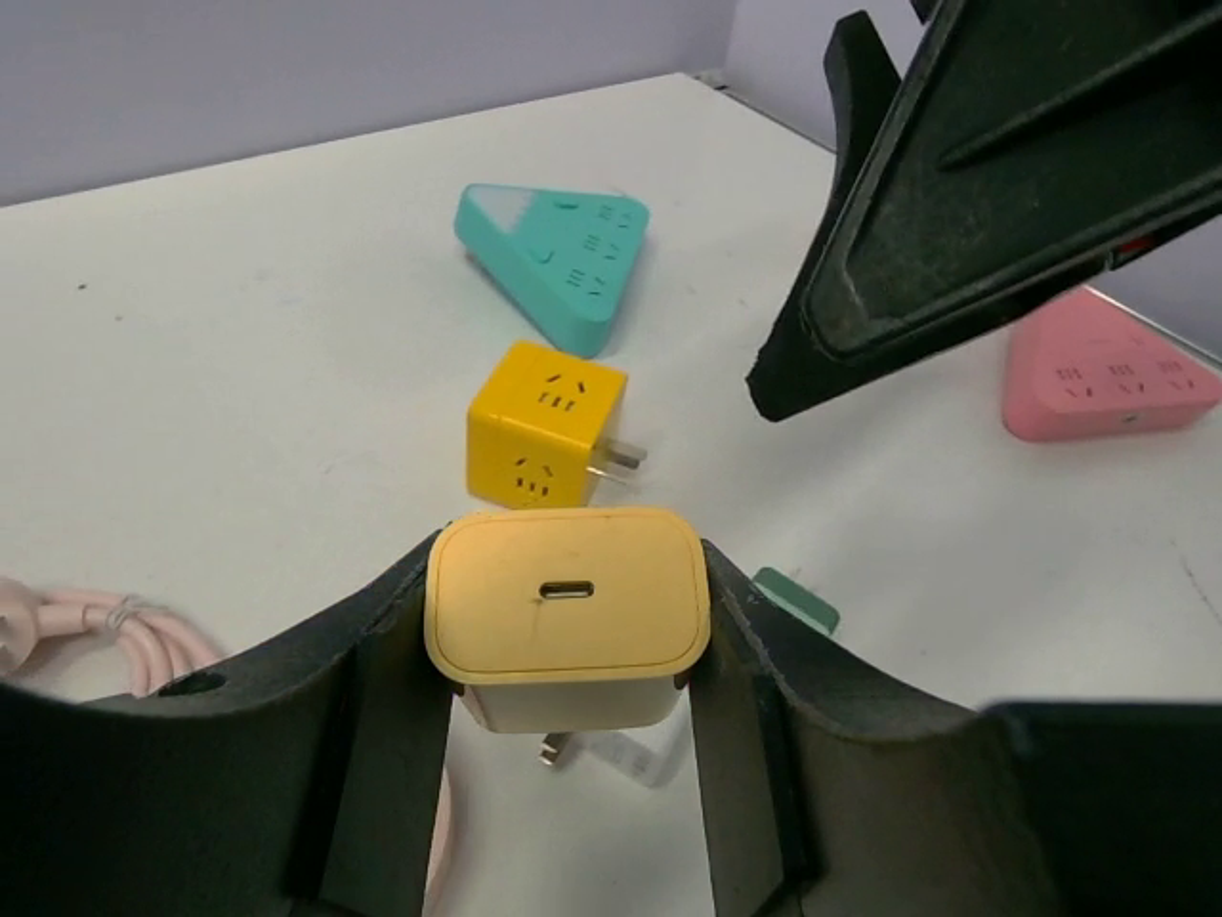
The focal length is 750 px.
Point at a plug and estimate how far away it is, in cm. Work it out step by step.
Position in the image: (545, 411)
Edges: (468, 425), (615, 425)
Size in pixels = 615 - 468 = 147 px
Real size ≈ 6.6 cm
Distance = focal length × real size / size in pixels = 750 × 6.6 / 147 = 33.7 cm
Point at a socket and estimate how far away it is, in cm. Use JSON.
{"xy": [1089, 371], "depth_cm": 45.7}
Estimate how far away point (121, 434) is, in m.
0.36
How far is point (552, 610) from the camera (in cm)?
10.8
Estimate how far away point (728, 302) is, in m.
0.51
